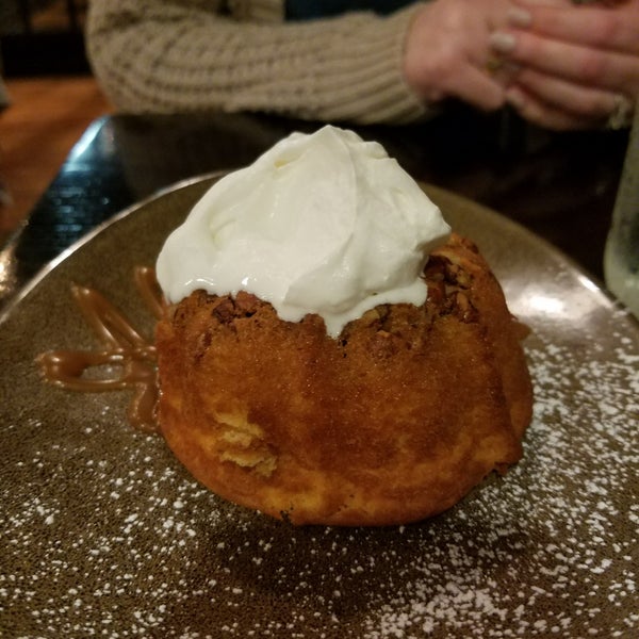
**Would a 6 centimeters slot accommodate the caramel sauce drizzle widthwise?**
Yes

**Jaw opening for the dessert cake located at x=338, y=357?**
Approx. 10 centimeters

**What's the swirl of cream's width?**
Approx. 7 centimeters

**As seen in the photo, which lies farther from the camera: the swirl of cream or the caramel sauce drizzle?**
The caramel sauce drizzle

